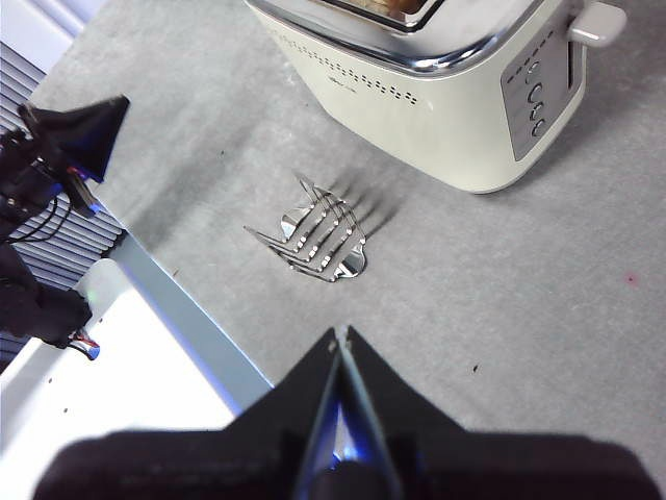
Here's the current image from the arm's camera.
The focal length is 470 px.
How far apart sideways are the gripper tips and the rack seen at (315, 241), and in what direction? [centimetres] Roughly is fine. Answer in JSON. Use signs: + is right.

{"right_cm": -3}

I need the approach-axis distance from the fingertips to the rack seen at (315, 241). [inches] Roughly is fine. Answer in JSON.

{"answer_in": 14}

